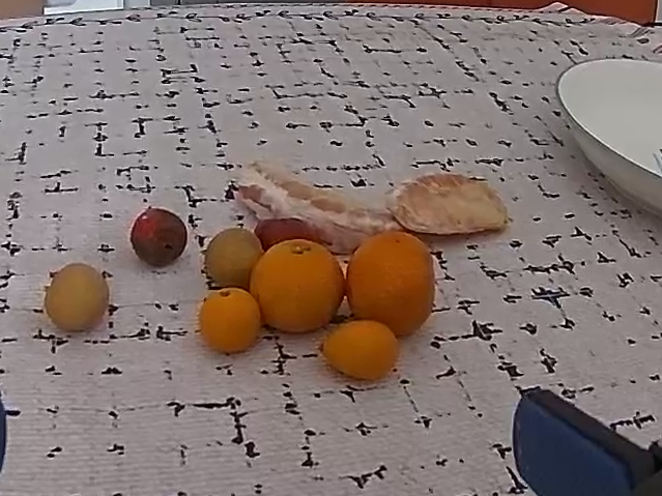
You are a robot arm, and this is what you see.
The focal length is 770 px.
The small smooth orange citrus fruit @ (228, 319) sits 29.8cm from the camera.
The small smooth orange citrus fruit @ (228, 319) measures 2.5cm across.
